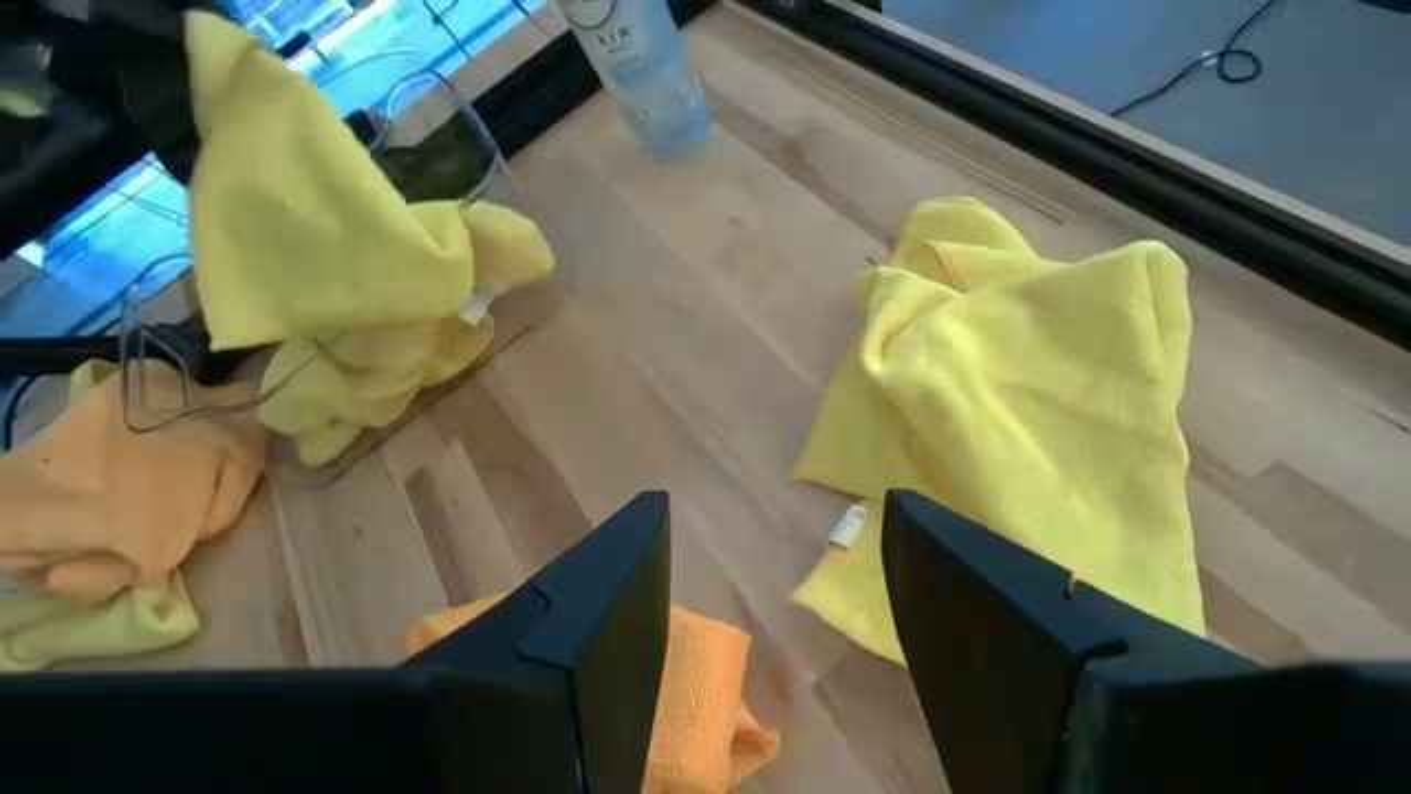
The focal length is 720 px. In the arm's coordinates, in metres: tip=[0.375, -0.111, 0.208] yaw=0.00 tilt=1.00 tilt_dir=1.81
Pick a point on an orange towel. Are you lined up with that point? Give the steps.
Orange towel: at (695, 684)
Spot straight below the gripper: (945, 741)
Offset right in the image ≈ -0.083 m
Offset up in the image ≈ 0.017 m
Image right, in the arm's axes = (cos(yaw), sin(yaw)) = (cos(0.00), sin(0.00)) = (1.000, 0.000)
Image up, in the arm's axes = (-sin(yaw), cos(yaw)) = (0.000, 1.000)
Move = offset right × image right + offset up × image up = -0.083 × (1.000, 0.000) + 0.017 × (0.000, 1.000) = (-0.083, 0.017) m
New position = tip + move = (0.375, -0.111) + (-0.083, 0.017) = (0.292, -0.094) m
Distance to move = √((-0.083)² + 0.017²) = 0.085 m
Lined up (within 0.02 m)? 0.085 ≥ 0.02, so no
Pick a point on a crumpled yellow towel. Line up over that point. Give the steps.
Crumpled yellow towel: at (1037, 420)
Spot straight below the gripper: (945, 741)
Offset right in the image ≈ 0.060 m
Offset up in the image ≈ 0.114 m
Image right, in the arm's axes = (cos(yaw), sin(yaw)) = (cos(0.00), sin(0.00)) = (1.000, 0.000)
Image up, in the arm's axes = (-sin(yaw), cos(yaw)) = (0.000, 1.000)
Move = offset right × image right + offset up × image up = 0.060 × (1.000, 0.000) + 0.114 × (0.000, 1.000) = (0.060, 0.114) m
New position = tip + move = (0.375, -0.111) + (0.060, 0.114) = (0.435, 0.003) m
Distance to move = √(0.060² + 0.114²) = 0.129 m
Lined up already (within 0.02 m)? 0.129 ≥ 0.02, so no
